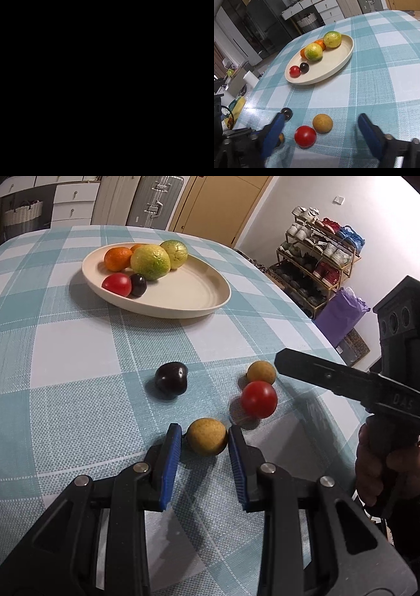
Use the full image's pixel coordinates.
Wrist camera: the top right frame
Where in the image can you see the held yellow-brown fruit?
(281,138)

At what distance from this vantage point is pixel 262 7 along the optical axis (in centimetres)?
146.9

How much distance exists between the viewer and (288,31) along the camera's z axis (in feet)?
6.18

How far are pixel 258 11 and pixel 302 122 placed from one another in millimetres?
2375

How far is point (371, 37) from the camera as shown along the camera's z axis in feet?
0.82

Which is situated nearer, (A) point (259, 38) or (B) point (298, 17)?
(B) point (298, 17)

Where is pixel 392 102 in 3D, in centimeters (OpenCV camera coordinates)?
(10.7, 2.5, 12.3)

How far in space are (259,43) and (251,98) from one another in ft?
8.52

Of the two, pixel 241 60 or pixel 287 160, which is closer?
pixel 287 160

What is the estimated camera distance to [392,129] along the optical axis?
9.9cm

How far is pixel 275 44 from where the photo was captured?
2176 millimetres

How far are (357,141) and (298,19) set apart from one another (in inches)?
92.93

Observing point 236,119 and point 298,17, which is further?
point 298,17

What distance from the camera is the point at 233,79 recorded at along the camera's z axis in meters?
0.99

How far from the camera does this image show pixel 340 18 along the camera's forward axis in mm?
1469

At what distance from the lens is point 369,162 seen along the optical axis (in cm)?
8.9

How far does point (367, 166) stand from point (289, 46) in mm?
628

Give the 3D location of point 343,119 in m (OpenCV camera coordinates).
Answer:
(0.039, 0.051, 0.149)
